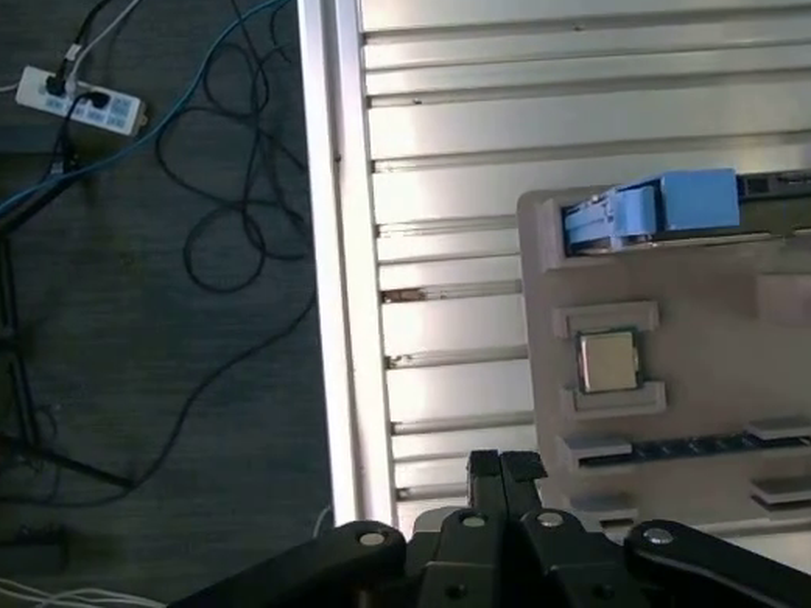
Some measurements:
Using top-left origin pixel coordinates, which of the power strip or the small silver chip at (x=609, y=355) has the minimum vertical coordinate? the power strip
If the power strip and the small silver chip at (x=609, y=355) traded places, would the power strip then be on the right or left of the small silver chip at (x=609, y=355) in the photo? right
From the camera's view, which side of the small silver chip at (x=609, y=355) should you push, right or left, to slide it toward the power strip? right
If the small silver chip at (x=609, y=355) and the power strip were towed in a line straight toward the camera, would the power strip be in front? no
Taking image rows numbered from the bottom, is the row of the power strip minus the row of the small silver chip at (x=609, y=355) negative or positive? positive
